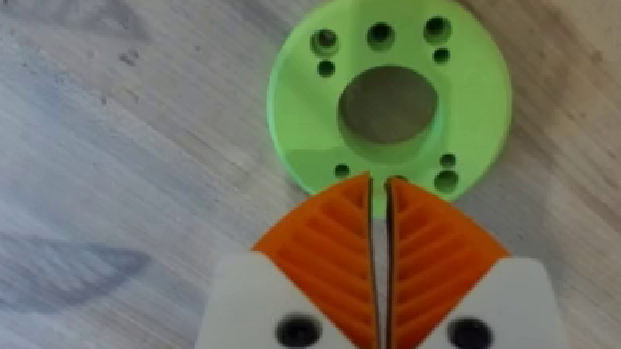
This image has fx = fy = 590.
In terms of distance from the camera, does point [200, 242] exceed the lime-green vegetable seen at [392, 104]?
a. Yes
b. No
a. Yes
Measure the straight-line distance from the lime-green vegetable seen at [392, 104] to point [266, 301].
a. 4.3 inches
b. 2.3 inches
a. 4.3 inches
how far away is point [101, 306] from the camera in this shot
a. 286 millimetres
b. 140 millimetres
a. 286 millimetres
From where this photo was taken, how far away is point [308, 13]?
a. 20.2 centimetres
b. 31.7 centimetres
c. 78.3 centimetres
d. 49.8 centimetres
a. 20.2 centimetres
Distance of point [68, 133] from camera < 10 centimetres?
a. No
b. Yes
a. No
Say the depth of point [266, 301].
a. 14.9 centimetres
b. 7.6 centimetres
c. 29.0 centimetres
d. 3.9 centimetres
a. 14.9 centimetres
